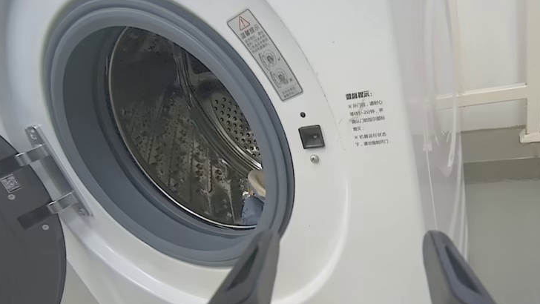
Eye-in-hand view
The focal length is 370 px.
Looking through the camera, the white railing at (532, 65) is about 0.852 m away.
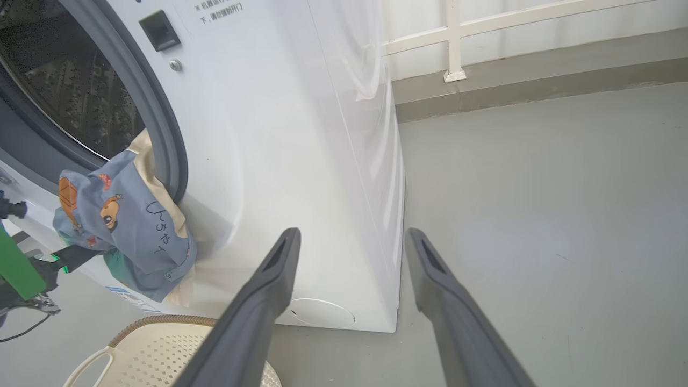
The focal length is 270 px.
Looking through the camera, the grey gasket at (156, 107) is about 0.214 m away.
